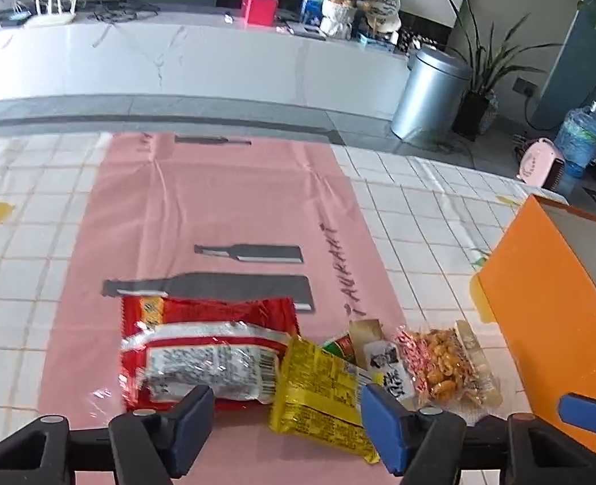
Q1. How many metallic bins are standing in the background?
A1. There is one metallic bin.

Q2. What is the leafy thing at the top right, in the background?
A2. It is a potted plant with long narrow leaves.

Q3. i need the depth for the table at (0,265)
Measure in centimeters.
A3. About 30.9 centimetres

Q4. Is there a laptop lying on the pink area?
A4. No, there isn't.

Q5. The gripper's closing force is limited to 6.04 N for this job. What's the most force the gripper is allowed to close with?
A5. The closing force is limited to 6.04 N.

